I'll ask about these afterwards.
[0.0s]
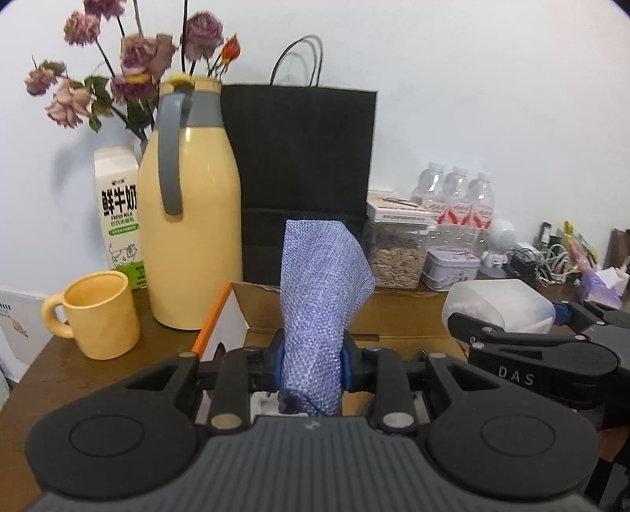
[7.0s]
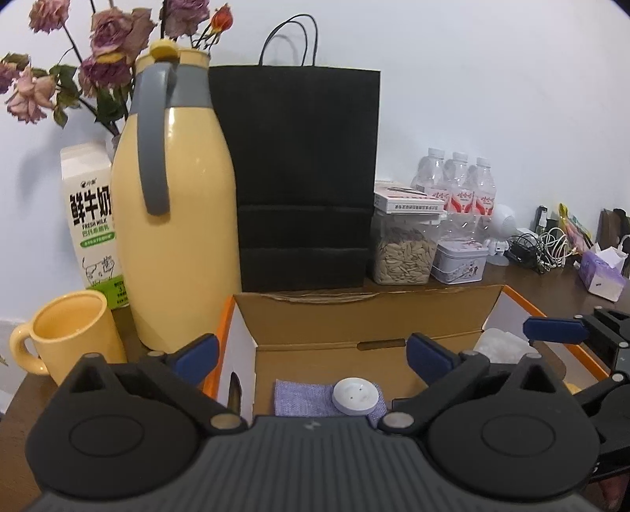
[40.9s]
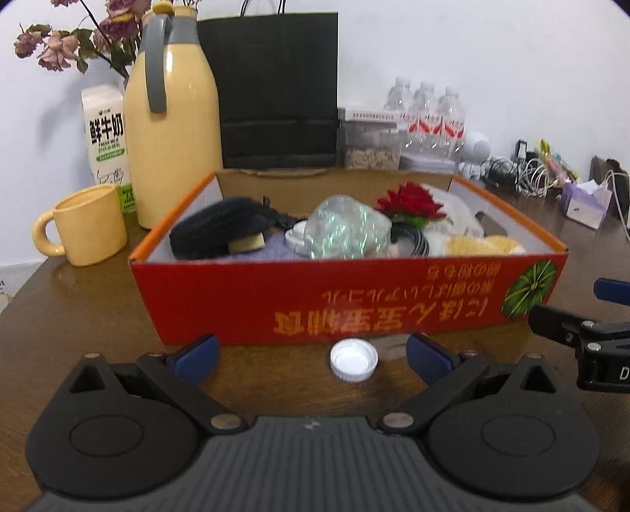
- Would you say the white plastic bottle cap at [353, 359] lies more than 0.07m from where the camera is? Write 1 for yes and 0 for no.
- 1
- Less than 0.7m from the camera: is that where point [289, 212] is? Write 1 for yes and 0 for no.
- 1
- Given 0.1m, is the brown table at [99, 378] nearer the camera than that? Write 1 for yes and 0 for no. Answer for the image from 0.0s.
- 0
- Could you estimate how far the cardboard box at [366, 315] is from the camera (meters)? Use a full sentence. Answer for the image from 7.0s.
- The z-distance from the camera to the cardboard box at [366, 315] is 0.306m.
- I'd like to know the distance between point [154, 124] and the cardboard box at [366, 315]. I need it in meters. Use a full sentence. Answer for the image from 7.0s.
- From point [154, 124] to the cardboard box at [366, 315] it is 0.267m.
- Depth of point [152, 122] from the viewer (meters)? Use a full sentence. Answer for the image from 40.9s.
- Seen from the camera, point [152, 122] lies at a depth of 0.285m.
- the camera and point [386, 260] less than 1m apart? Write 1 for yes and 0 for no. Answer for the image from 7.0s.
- 1
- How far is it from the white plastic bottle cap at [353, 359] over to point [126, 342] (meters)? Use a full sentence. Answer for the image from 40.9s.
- The distance separating the white plastic bottle cap at [353, 359] and point [126, 342] is roughly 0.169m.
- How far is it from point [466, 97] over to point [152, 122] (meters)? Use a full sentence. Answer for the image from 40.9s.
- From point [466, 97] to point [152, 122] it is 0.675m.
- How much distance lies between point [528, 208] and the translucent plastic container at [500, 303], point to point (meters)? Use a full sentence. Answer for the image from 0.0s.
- The distance from point [528, 208] to the translucent plastic container at [500, 303] is 0.631m.
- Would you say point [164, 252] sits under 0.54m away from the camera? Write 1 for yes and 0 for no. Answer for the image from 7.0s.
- 1
